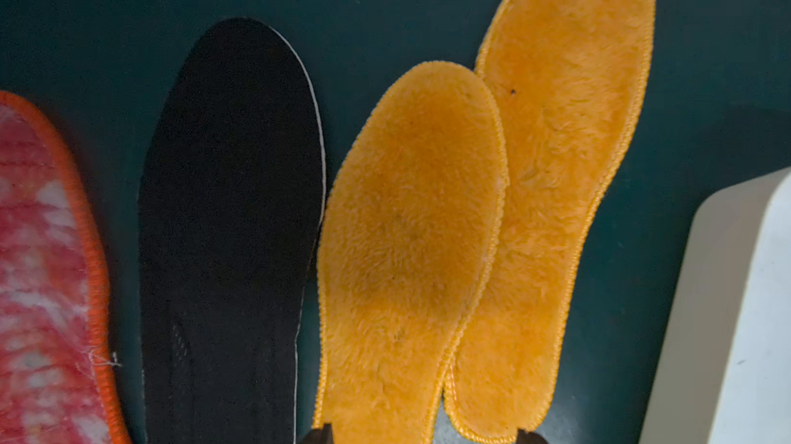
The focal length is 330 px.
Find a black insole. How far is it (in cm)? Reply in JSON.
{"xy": [227, 236], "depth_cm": 14.7}
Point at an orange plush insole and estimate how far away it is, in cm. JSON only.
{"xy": [408, 261], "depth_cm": 14.3}
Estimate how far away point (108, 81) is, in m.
0.145
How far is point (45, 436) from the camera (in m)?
0.147
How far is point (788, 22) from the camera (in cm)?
15.8
